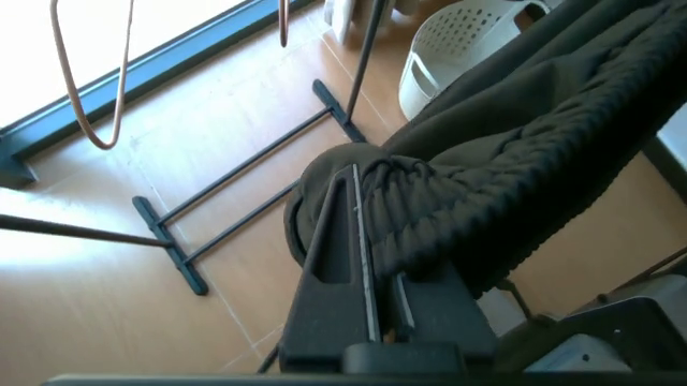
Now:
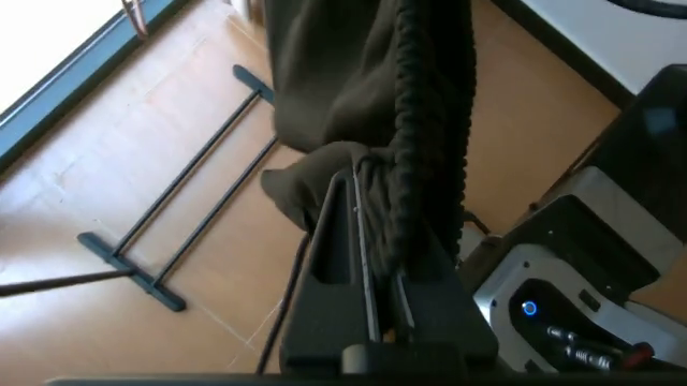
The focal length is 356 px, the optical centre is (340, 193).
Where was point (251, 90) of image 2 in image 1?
[324, 106]
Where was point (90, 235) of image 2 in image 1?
[144, 200]
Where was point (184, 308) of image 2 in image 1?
[205, 293]
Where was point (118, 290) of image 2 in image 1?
[153, 258]
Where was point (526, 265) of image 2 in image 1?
[585, 358]
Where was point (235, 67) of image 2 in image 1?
[316, 81]
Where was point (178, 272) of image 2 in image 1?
[210, 257]
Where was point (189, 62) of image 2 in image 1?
[276, 67]
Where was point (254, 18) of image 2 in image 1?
[348, 44]
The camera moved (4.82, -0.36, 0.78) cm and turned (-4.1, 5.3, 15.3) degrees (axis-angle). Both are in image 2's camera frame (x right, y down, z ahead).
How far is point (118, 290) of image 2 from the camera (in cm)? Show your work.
Same point in image 1: (153, 258)
Lens distortion: small
With the camera's turn undone = (153, 258) rotated by (4.1, -5.3, -15.3) degrees = (134, 288)
Shift in x = 134 − 118 = 16 px
Pixels from centre = 134 − 340 = -206 px
Depth = (focal length × move right − pixels from centre × move ahead) / shift = (356 × 4.82 − (-206) × 0.78) / 16 = (1715.92 − (-160.68)) / 16 = 1876.6 / 16 = 117.3 cm
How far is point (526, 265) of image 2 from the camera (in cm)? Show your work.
Same point in image 1: (585, 358)
Lens distortion: small
With the camera's turn undone = (585, 358) rotated by (4.1, -5.3, -15.3) degrees = (563, 260)
Shift in x = 563 − 526 = 37 px
Pixels from centre = 563 − 340 = 223 px
Depth = (focal length × move right − pixels from centre × move ahead) / shift = (356 × 4.82 − 223 × 0.78) / 37 = (1715.92 − 173.94) / 37 = 1541.98 / 37 = 41.7 cm
